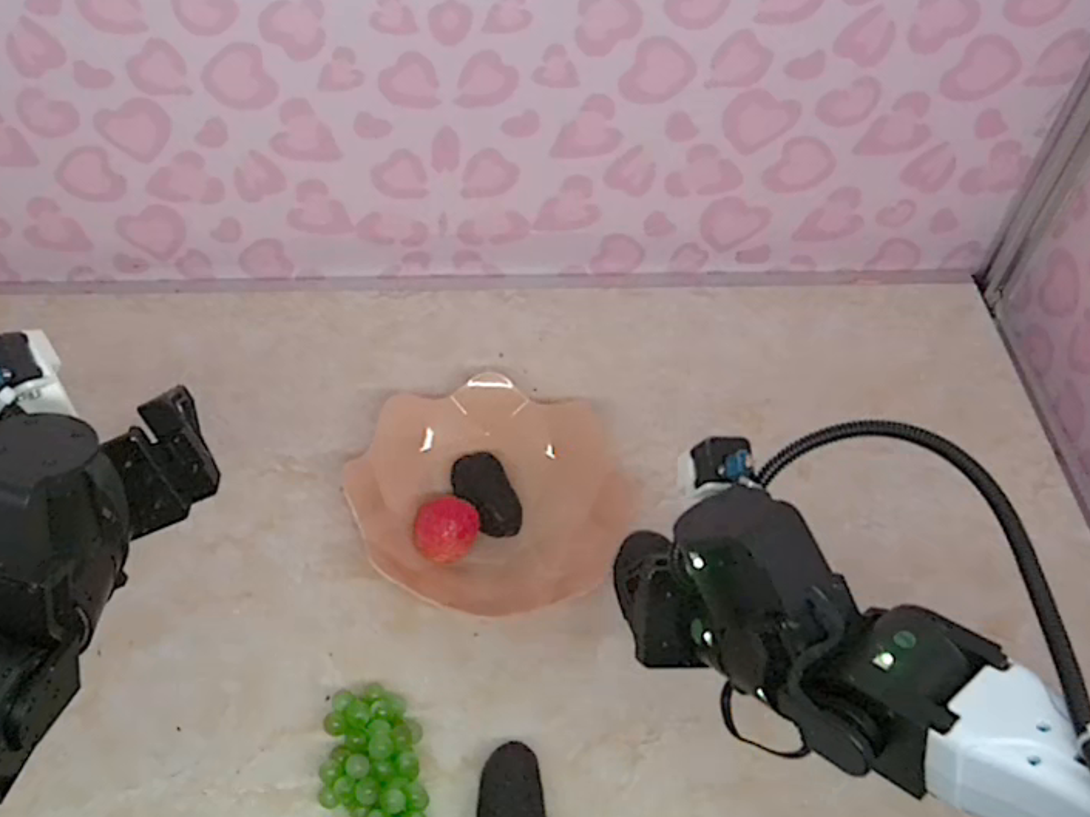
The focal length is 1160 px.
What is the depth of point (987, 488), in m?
0.630
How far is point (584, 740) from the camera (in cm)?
91.2
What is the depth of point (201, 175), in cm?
116.3
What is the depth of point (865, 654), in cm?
58.0
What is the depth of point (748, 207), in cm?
120.1
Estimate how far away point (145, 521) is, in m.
0.691
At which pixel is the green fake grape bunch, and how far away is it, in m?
(374, 774), 0.850 m
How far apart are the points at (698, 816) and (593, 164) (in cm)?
61.5
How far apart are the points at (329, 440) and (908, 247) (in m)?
0.662
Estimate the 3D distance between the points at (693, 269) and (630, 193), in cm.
13.4
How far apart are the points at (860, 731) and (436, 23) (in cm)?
71.3
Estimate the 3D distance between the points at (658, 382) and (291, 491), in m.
0.382
